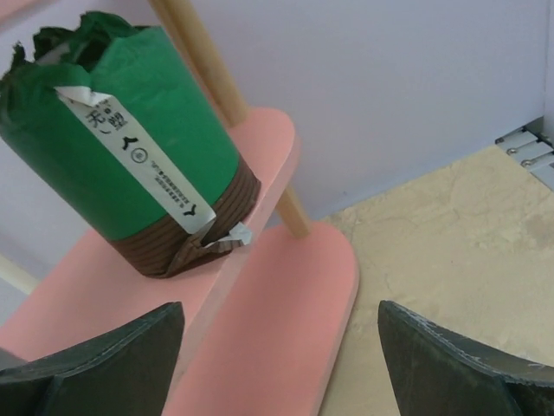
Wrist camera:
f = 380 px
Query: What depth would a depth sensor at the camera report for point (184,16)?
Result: 30.0 centimeters
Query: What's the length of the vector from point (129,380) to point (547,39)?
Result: 51.6 centimeters
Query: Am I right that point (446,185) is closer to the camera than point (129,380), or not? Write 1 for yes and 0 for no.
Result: 0
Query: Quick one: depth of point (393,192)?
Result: 48.5 centimeters
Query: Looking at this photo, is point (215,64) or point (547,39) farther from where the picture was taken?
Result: point (547,39)
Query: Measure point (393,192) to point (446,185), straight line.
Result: 6.4 centimeters
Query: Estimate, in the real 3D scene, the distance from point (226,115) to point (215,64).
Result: 4.7 centimeters
